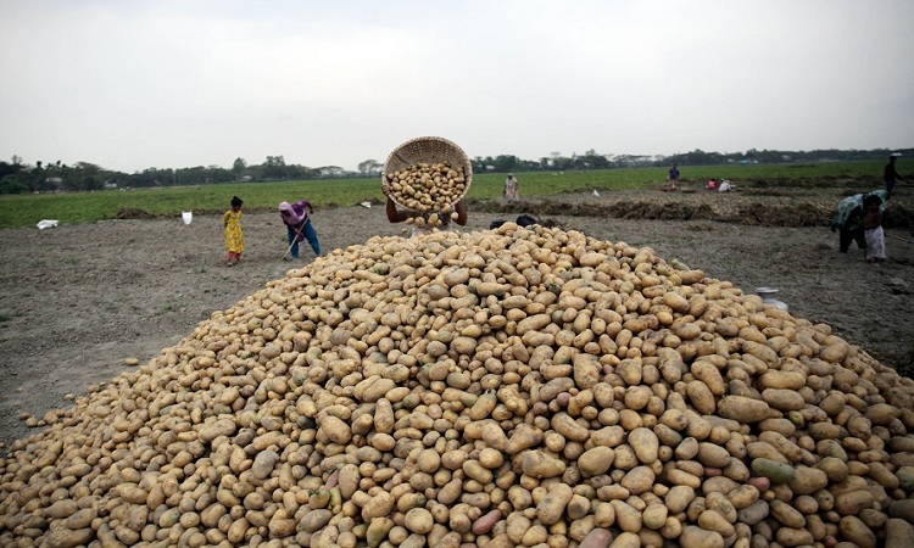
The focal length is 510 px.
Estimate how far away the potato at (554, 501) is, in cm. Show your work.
Edge pixels: (565, 483), (542, 524)
Real size ≈ 22.2 cm
Size in the image = √((565 − 542)² + (524 − 483)²) = 47 px
Depth = focal length × real size ÷ size in the image = 510 × 22.2 ÷ 47 = 240.9 cm
